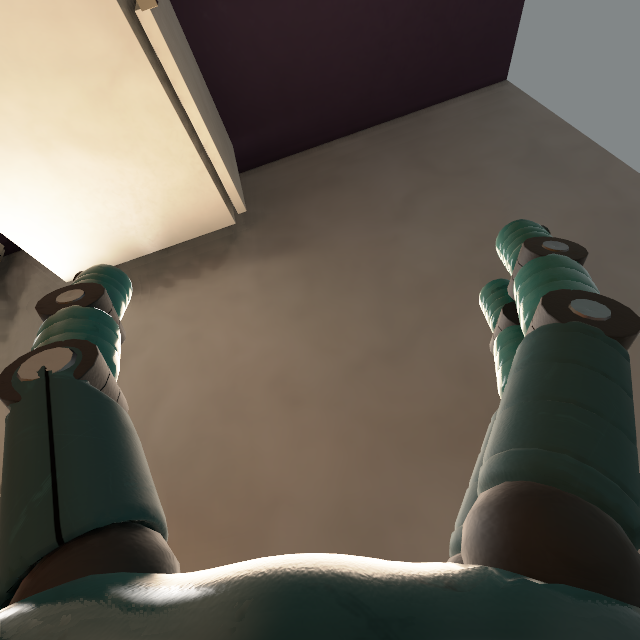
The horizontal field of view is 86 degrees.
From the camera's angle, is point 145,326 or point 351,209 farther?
point 351,209

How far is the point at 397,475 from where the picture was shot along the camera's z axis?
1264 millimetres

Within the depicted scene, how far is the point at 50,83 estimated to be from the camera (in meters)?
1.207

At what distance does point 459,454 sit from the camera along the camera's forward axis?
1259mm

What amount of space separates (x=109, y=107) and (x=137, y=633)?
1722mm

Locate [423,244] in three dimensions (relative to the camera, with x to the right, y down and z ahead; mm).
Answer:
(553, -404, 1820)

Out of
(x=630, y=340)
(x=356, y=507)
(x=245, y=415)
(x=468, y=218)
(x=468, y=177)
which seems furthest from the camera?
(x=468, y=177)

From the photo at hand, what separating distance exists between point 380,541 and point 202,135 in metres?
1.760

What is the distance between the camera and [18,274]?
2.420 meters

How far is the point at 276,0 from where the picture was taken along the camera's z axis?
1.821 meters

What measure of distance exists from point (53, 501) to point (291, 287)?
181.2cm

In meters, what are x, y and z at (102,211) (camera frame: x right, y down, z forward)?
(-1.037, -0.517, 1.623)

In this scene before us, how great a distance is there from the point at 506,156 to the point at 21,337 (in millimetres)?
3133

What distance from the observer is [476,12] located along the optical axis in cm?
209.7

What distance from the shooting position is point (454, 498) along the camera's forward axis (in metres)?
1.190

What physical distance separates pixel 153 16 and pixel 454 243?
1.551m

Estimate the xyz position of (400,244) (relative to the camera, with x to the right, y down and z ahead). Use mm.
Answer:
(438, -411, 1853)

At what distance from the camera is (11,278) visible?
7.910ft

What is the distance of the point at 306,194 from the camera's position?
7.359 ft

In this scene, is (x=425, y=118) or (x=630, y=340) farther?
(x=425, y=118)

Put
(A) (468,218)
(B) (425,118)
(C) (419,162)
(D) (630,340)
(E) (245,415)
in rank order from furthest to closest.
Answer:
(B) (425,118), (C) (419,162), (A) (468,218), (E) (245,415), (D) (630,340)

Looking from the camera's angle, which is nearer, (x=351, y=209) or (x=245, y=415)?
(x=245, y=415)

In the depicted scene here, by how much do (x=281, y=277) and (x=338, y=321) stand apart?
0.453 meters
